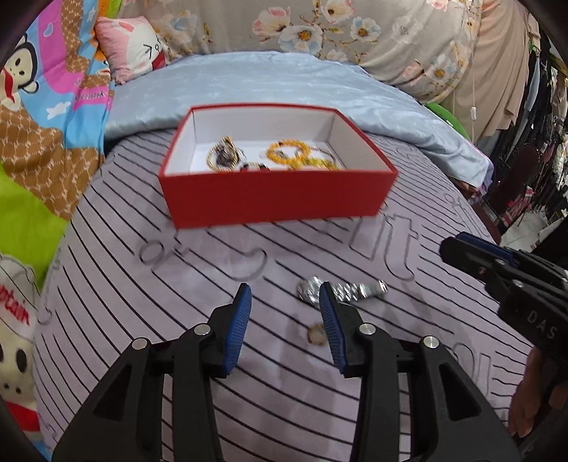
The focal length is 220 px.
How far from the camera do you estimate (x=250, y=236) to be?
0.682ft

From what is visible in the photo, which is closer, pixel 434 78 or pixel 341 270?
pixel 341 270

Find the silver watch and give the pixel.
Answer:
[340, 291]

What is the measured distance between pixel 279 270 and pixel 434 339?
142mm

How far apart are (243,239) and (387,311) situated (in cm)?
15.1

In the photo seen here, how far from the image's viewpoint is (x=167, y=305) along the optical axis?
0.501ft

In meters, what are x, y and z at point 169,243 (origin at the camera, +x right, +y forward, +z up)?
(-0.111, 0.190, -0.012)

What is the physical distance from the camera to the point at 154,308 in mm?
148

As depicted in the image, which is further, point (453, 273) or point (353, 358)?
point (453, 273)

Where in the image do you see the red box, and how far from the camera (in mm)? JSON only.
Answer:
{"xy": [277, 192], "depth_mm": 188}

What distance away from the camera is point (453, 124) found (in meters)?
0.758

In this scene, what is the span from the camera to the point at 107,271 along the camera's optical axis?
15.6cm

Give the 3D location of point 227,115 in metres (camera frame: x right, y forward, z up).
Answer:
(-0.085, 0.286, 0.172)

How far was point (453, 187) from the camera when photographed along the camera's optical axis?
0.345 metres

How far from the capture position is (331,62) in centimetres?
87.0

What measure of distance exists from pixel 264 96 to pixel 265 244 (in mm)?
350

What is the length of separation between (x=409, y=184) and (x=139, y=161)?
0.428 m

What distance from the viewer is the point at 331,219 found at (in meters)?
0.235

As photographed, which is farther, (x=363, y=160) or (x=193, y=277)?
(x=363, y=160)

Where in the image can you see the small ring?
[315,335]
